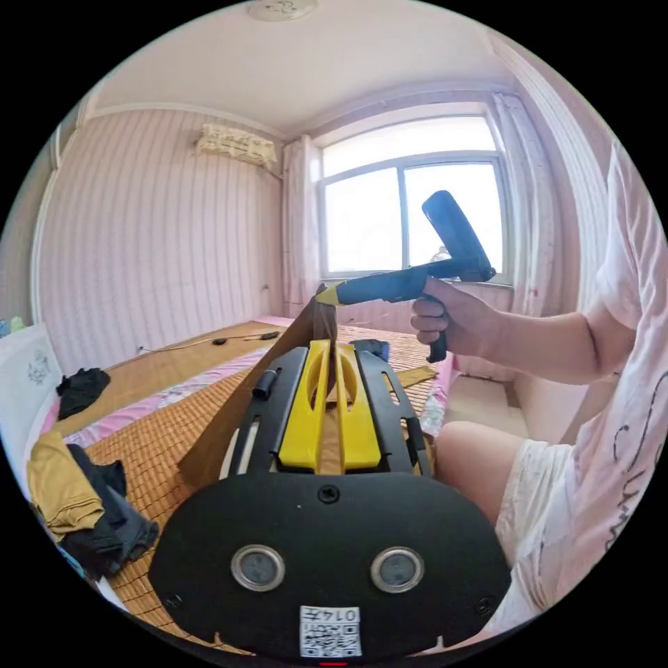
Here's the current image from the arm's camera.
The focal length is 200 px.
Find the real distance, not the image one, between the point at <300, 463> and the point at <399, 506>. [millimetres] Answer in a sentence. That's roughly 35 millimeters.
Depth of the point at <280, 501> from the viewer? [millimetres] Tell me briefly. Looks like 42 millimeters.
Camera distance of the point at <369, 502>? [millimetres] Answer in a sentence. It's roughly 43 millimeters from the lens.
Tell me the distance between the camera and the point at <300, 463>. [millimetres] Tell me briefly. 59 millimeters from the camera.
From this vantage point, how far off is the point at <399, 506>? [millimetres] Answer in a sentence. Its depth is about 41 millimeters.
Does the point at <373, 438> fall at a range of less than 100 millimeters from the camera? Yep
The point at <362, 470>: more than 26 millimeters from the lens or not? Yep
